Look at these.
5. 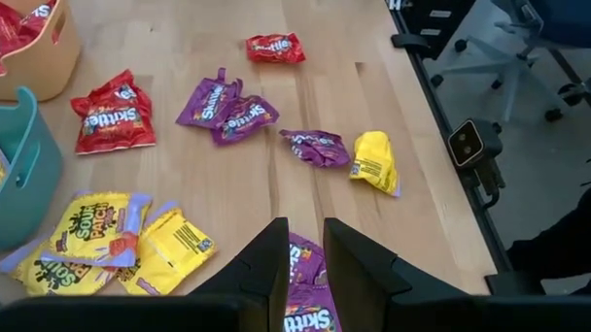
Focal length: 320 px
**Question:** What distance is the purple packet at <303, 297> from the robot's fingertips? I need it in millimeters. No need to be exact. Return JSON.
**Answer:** {"estimate_mm": 190}

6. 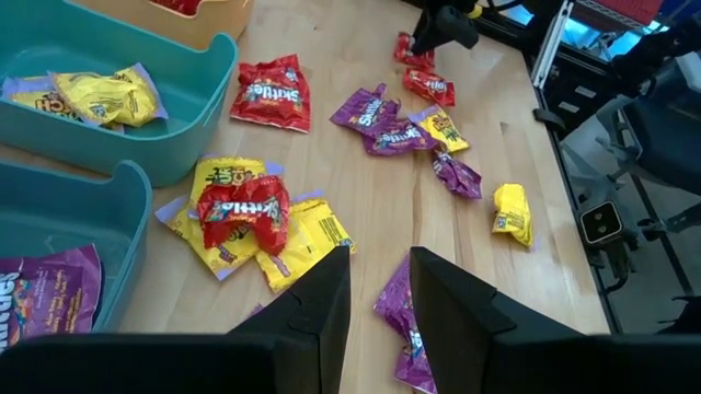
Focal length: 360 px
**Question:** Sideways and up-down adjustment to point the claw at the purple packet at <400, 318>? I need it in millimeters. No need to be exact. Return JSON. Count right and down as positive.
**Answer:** {"right_mm": 28, "down_mm": 134}

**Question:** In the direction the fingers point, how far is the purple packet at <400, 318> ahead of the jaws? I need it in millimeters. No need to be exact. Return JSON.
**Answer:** {"estimate_mm": 143}

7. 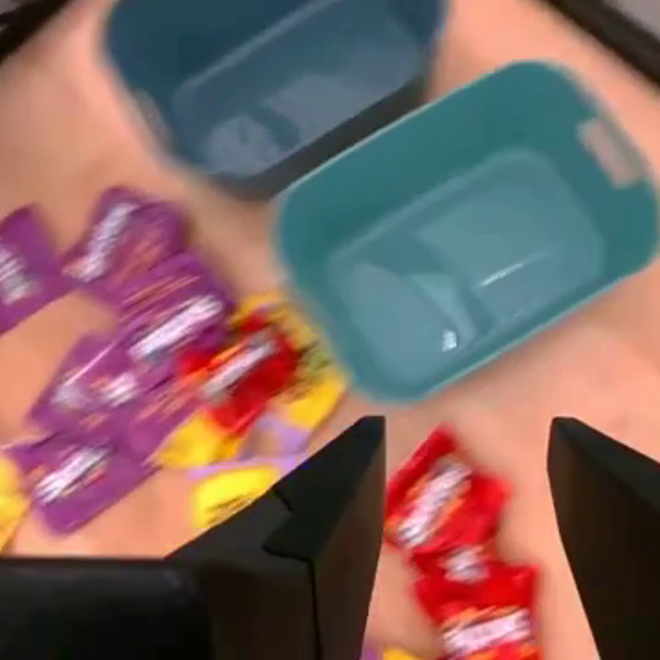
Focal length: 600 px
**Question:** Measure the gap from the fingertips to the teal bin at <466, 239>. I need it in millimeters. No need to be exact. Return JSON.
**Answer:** {"estimate_mm": 311}

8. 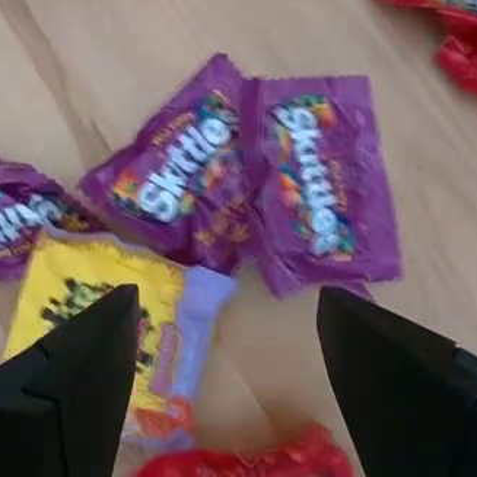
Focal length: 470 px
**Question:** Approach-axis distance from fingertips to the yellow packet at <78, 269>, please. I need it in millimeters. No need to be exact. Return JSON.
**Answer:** {"estimate_mm": 54}

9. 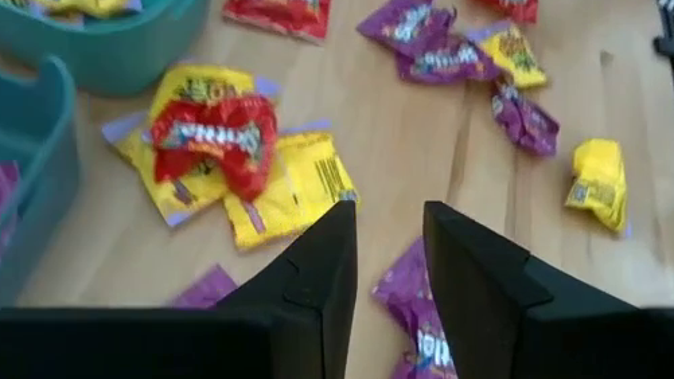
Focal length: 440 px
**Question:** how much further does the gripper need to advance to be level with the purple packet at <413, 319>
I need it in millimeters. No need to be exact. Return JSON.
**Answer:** {"estimate_mm": 106}

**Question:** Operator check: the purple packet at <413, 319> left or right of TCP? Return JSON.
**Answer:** {"estimate": "right"}

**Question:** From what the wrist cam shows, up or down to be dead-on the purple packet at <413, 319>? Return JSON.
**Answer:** {"estimate": "down"}

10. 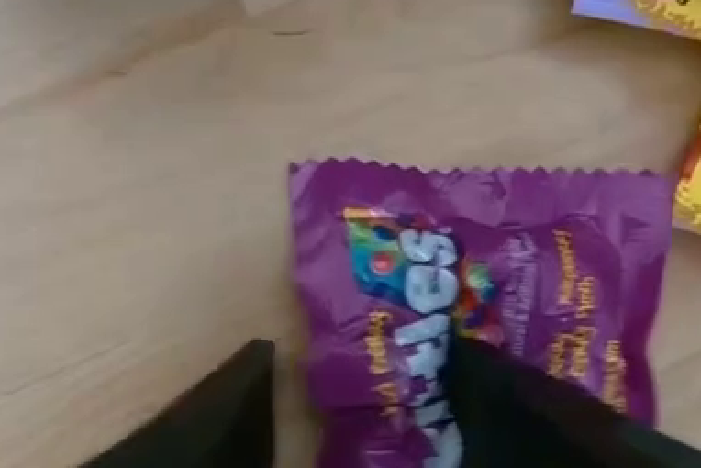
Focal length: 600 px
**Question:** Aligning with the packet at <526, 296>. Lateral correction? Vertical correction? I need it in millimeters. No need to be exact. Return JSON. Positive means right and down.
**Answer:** {"right_mm": 23, "down_mm": -20}

